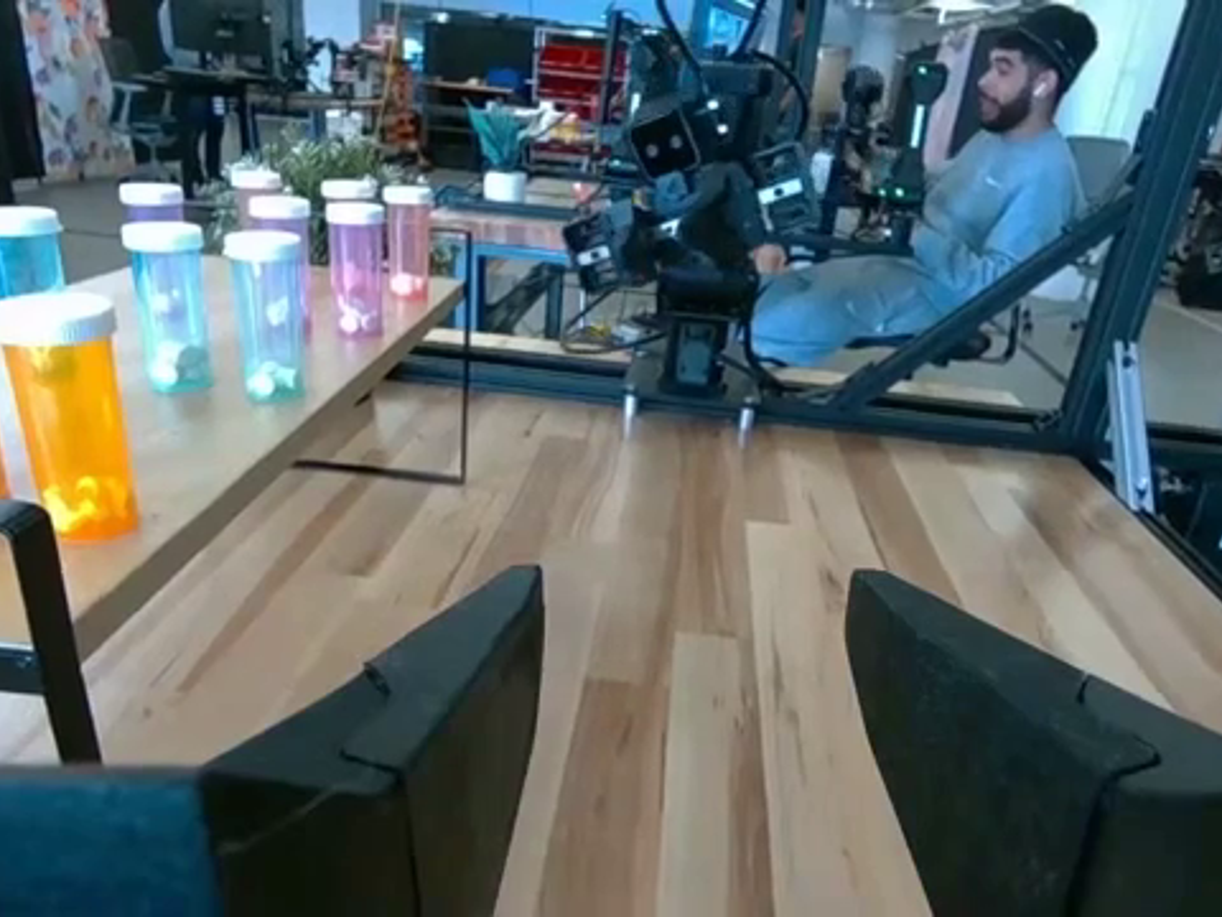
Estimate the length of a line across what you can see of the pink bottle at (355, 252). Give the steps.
Actual size ≈ 6.4 cm
Edge pixels: (355, 202), (355, 334)
Size in pixels = 334 - 202 = 132 px
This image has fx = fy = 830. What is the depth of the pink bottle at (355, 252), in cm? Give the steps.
Depth = focal length * actual size / size in pixels = 830 * 6.4 / 132 = 40.2 cm
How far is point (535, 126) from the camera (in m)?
2.029
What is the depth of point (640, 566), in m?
0.521
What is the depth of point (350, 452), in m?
0.635
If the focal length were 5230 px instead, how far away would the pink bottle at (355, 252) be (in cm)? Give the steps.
Depth = focal length * actual size / size in pixels = 5230 * 6.4 / 132 = 253.6 cm
